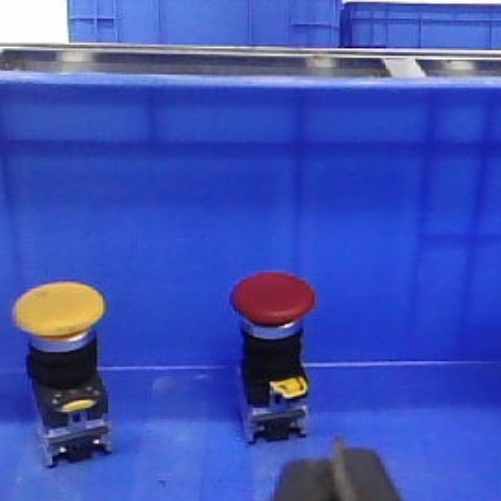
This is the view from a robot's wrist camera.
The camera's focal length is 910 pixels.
Does the red button at <272, 298> measure less than 3.5 inches from side to side? (yes/no)
Answer:
yes
I'm trying to tell which is farther from the camera, the red button at <272, 298> or the crate at <120, 4>.
Answer:
the crate
